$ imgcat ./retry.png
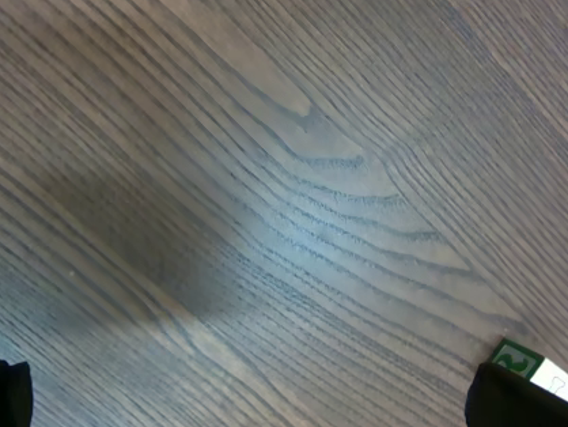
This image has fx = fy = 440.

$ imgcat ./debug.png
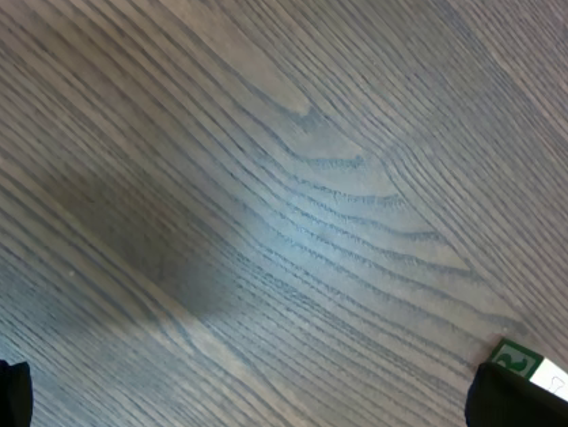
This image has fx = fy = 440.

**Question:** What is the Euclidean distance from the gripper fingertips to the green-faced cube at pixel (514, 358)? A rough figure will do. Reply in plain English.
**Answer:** Looks like 9 inches.

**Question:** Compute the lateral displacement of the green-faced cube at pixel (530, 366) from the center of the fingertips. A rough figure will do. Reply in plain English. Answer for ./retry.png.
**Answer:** Probably 6 inches to the right.

